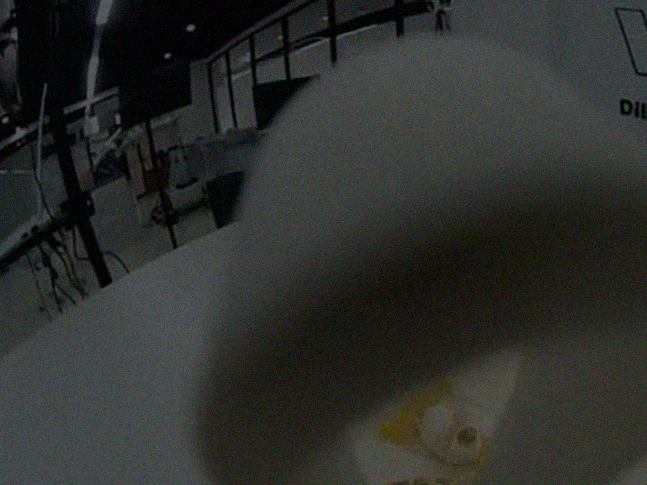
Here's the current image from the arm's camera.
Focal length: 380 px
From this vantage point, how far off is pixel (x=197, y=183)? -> Depth: 3.94 meters.
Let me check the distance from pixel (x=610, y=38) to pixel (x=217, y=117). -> Estimated: 5.13 meters.
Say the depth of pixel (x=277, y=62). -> About 4.60 meters.
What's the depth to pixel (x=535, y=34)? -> It's 1.75 meters away.
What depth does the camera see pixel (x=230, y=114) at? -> Somewhere near 5.32 meters.
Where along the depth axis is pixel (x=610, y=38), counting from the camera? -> That's 1.56 meters.
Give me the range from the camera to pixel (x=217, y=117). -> Close to 5.48 meters.
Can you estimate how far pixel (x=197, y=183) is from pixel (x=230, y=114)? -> 1.87 meters or so.
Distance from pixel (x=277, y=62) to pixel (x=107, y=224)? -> Approximately 2.83 meters.
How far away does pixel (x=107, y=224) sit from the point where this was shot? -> 3.56 meters, roughly.
